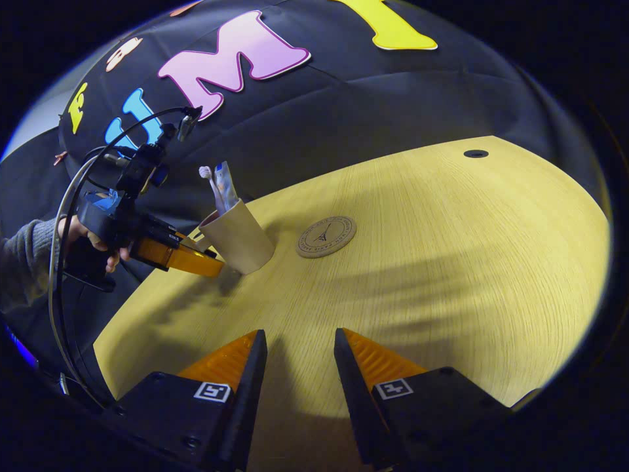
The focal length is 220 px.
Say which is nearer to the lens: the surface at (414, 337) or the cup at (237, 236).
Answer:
The surface at (414, 337).
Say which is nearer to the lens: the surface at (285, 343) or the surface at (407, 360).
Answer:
The surface at (407, 360).
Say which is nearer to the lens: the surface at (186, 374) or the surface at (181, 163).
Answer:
The surface at (186, 374).
